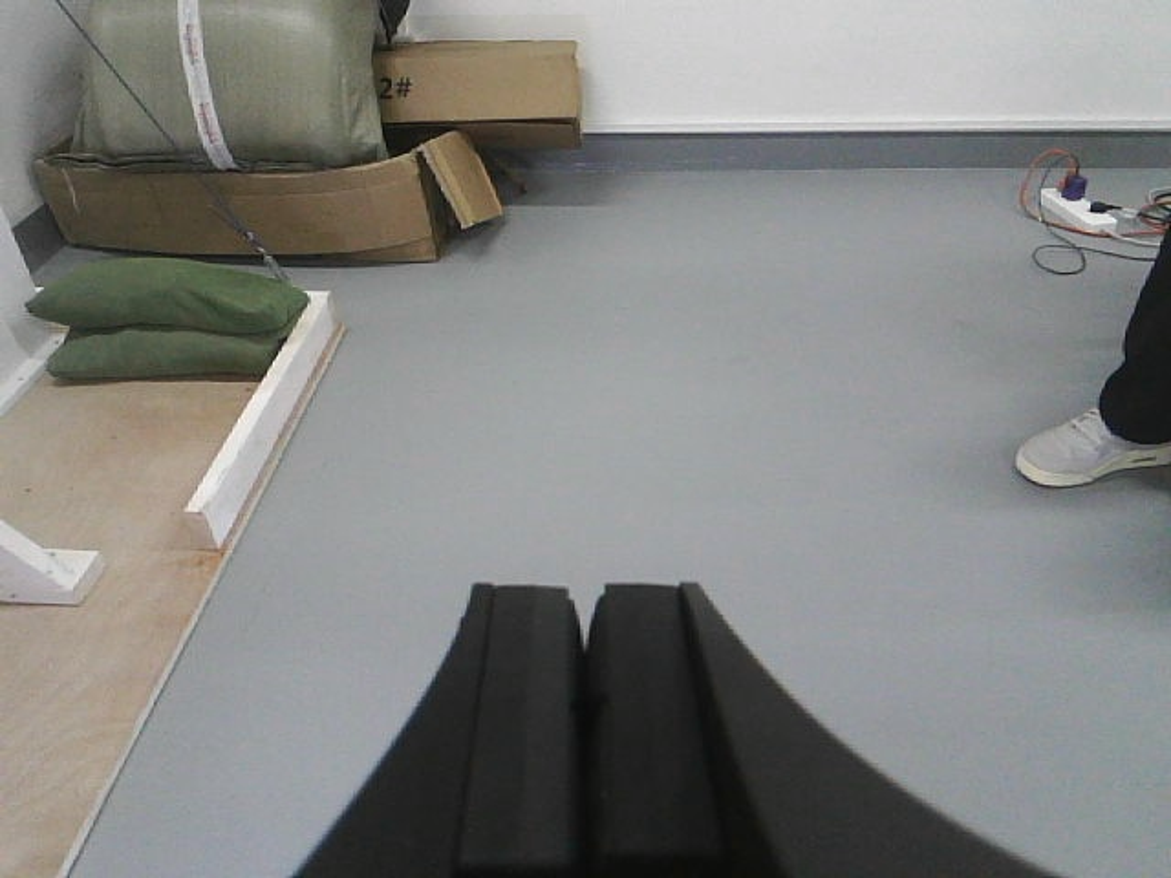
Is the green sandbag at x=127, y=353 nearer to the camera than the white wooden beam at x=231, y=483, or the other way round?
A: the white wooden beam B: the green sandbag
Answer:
A: the white wooden beam
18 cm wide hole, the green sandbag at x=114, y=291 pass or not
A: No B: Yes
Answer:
B: Yes
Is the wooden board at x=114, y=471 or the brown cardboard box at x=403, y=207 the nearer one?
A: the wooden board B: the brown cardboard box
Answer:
A: the wooden board
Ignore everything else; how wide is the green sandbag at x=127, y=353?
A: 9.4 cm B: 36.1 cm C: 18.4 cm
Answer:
A: 9.4 cm
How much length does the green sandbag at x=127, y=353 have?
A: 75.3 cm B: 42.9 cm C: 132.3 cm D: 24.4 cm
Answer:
B: 42.9 cm
